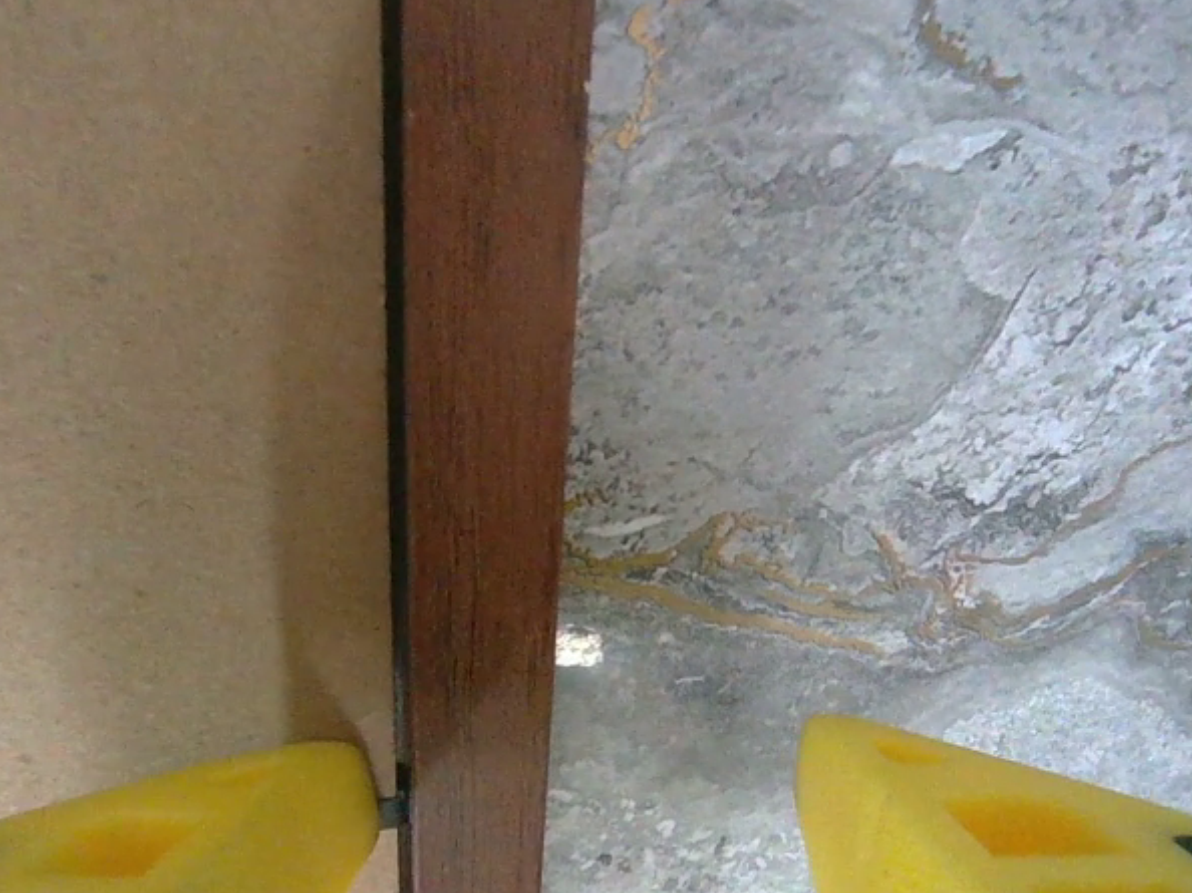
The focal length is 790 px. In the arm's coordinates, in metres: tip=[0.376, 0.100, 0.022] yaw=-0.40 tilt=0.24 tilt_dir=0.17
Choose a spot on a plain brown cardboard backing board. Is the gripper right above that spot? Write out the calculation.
Plain brown cardboard backing board: at (151, 346)
Where the gripper would land: (556, 725)
Error right in the image ≈ -0.040 m
Error up in the image ≈ 0.050 m
Image right, in the arm's axes = (cos(yaw), sin(yaw)) = (cos(-0.40), sin(-0.40)) = (0.921, -0.389)
Image up, in the arm's axes = (-sin(yaw), cos(yaw)) = (0.389, 0.921)
Move = error right * image right + error up * image up = -0.040 * (0.921, -0.389) + 0.050 * (0.389, 0.921) = (-0.017, 0.062) m
New position = tip + move = (0.376, 0.100) + (-0.017, 0.062) = (0.359, 0.162) m
Length of the move = sqrt((-0.017)^2 + 0.062^2) = 0.064 m
Lined up (within 0.02 m)? 0.064 >= 0.02, so no
